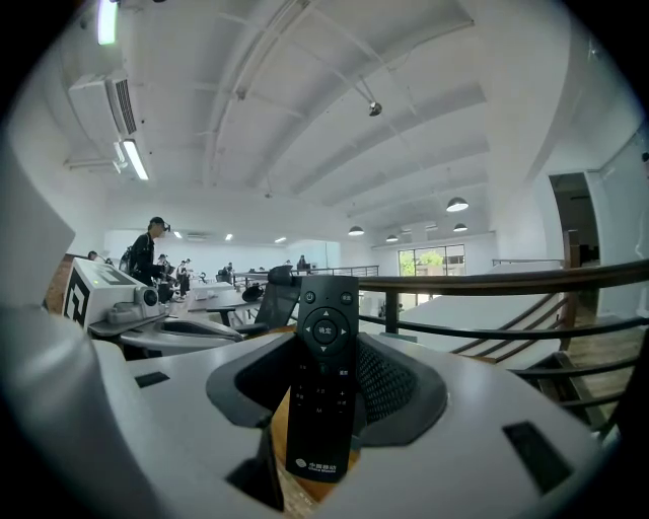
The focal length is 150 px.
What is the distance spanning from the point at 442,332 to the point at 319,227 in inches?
192.33

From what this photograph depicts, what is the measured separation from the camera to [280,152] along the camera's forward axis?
2817 millimetres

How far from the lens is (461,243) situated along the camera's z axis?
14.743ft

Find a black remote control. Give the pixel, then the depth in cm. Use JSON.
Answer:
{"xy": [322, 378], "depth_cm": 8.9}

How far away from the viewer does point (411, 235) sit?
5.603 metres

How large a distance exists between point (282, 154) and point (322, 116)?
3.804 ft

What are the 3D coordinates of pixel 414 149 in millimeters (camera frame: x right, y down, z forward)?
(1994, -2470, 2738)

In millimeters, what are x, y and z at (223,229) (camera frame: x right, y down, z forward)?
(-2817, -823, 3767)

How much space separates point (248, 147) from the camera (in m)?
2.556

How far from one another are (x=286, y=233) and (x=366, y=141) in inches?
130.69

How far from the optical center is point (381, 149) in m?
2.931

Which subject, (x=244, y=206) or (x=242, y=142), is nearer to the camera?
(x=242, y=142)

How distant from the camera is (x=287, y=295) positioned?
1201 mm

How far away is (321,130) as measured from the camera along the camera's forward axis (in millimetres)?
2462

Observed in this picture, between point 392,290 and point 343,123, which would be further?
point 343,123

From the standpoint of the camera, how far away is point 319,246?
5399mm

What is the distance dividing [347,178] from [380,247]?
289.9cm

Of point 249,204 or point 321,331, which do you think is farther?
point 249,204
